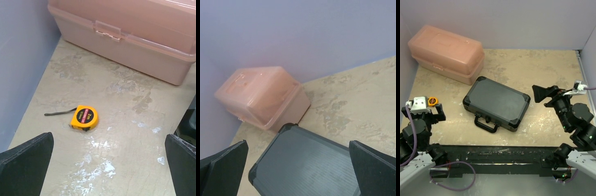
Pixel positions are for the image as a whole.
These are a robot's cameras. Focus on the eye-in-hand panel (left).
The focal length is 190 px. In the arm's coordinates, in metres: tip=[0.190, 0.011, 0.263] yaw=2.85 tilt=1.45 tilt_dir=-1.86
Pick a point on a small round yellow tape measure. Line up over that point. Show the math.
Small round yellow tape measure: pixel (85, 118)
Going straight down, the gripper lands at: (120, 194)
Gap right in the picture: about -0.077 m
Gap up in the picture: about 0.156 m
Picture right, in the arm's axes = (cos(yaw), sin(yaw)) = (cos(2.85), sin(2.85)) = (-0.958, 0.287)
Picture up, in the arm's axes = (-sin(yaw), cos(yaw)) = (-0.287, -0.958)
Move = gap right * picture right + gap up * picture up = -0.077 * (-0.958, 0.287) + 0.156 * (-0.287, -0.958) = (0.029, -0.172) m
New position = tip + move = (0.190, 0.011) + (0.029, -0.172) = (0.219, -0.161) m
Distance to move = sqrt(0.029^2 + (-0.172)^2) = 0.174 m
Lined up before the move (within 0.02 m)? 0.174 >= 0.02, so no
